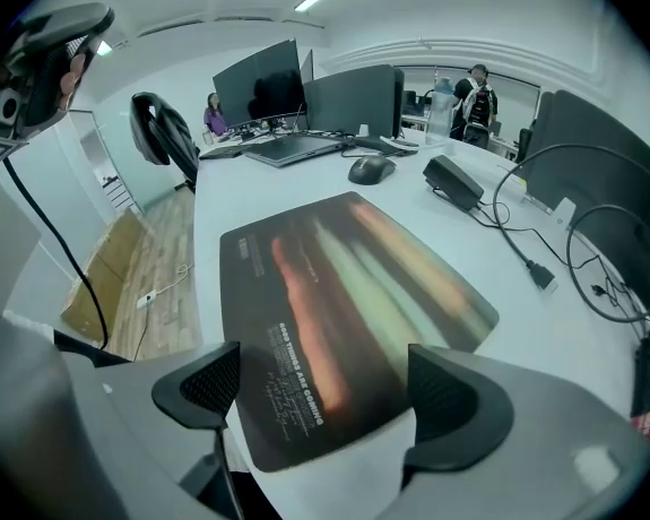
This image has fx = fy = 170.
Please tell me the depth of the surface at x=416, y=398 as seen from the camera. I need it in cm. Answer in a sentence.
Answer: The camera is 6.0 centimeters from the surface at x=416, y=398.
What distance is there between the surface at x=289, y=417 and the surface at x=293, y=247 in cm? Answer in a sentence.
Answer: They're about 14.2 centimeters apart.
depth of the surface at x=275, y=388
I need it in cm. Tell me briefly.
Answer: Around 8.6 centimeters.
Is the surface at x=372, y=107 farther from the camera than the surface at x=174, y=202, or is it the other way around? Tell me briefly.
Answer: Probably the surface at x=174, y=202.
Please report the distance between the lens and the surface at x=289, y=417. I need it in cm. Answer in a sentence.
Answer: It's roughly 7.5 centimeters from the lens.
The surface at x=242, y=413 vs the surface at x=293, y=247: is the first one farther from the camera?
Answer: No
